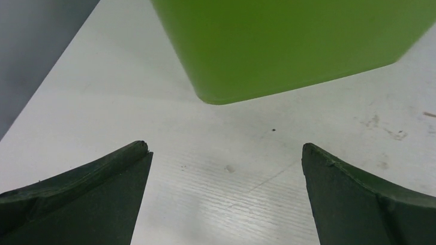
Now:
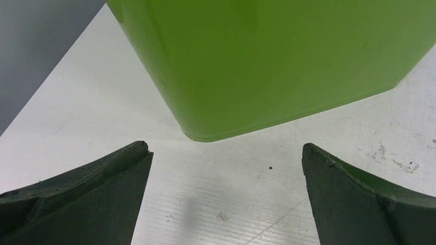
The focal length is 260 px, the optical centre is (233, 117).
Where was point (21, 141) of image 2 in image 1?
[52, 98]
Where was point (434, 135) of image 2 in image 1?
[426, 108]
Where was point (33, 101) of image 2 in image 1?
[60, 62]
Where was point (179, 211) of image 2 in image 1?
[192, 163]
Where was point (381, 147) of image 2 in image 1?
[375, 116]
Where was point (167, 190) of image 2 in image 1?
[182, 145]
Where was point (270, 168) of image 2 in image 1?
[273, 130]
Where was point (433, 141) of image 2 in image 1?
[424, 113]
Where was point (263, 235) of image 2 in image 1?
[263, 185]
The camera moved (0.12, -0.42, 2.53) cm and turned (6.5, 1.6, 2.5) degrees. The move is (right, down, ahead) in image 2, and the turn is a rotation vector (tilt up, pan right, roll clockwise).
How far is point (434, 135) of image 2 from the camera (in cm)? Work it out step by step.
Same point in image 1: (426, 108)
Lens distortion: small
With the camera's turn undone = (426, 108) rotated by (-6.5, -1.6, -2.5) degrees = (415, 129)
Disparity in x = 415 − 434 = -19 px
Pixels from centre = 415 − 233 = 182 px
Depth = (focal length × move right − pixels from centre × move ahead) ÷ disparity = (260 × 0.12 − 182 × 2.53) ÷ (-19) = (31.2 − 460.46) ÷ (-19) = -429.26 ÷ (-19) = 22.6 cm
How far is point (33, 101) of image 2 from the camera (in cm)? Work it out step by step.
Same point in image 1: (60, 62)
Lens distortion: small
With the camera's turn undone = (60, 62) rotated by (-6.5, -1.6, -2.5) degrees = (51, 99)
Disparity in x = 51 − 33 = 18 px
Pixels from centre = 51 − 233 = -182 px
Depth = (focal length × move right − pixels from centre × move ahead) ÷ disparity = (260 × 0.12 − (-182) × 2.53) ÷ 18 = (31.2 − (-460.46)) ÷ 18 = 491.66 ÷ 18 = 27.3 cm
